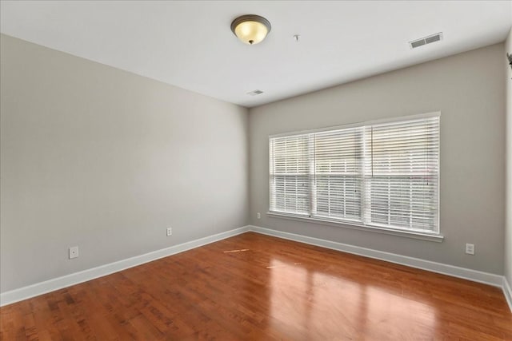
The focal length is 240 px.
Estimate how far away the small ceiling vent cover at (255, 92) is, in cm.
422.3
